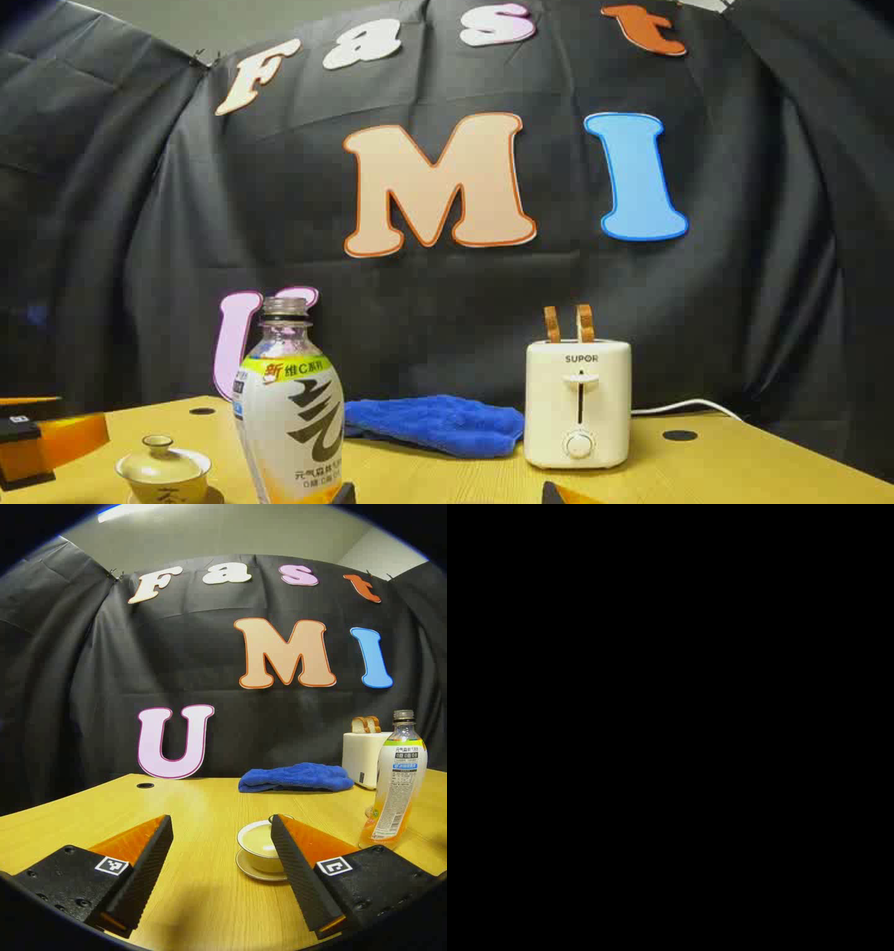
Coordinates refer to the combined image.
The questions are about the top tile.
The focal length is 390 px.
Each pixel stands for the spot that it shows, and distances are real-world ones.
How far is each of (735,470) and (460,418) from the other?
37.3cm

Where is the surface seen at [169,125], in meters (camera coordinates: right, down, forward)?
(-0.962, -0.572, 1.027)

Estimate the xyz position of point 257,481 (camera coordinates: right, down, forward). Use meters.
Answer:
(-0.105, 0.132, 0.150)

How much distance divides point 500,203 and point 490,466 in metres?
0.487

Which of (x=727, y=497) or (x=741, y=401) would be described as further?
(x=741, y=401)

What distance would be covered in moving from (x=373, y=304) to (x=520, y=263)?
0.917 feet

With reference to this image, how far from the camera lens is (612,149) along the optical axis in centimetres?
64.9

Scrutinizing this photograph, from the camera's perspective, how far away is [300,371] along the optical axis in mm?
170

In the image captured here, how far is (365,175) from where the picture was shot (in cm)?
75.8

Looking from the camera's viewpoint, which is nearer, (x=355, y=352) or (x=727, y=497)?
(x=727, y=497)

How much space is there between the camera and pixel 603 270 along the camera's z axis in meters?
0.608

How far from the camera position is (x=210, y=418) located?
0.543 meters

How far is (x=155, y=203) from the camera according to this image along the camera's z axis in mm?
934

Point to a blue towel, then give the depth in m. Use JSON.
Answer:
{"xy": [434, 423], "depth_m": 0.455}

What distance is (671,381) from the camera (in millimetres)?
534

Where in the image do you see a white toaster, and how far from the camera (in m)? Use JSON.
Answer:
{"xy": [578, 403], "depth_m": 0.351}

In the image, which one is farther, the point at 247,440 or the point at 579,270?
the point at 579,270

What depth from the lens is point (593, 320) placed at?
0.593m

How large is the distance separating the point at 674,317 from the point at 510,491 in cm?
43.7
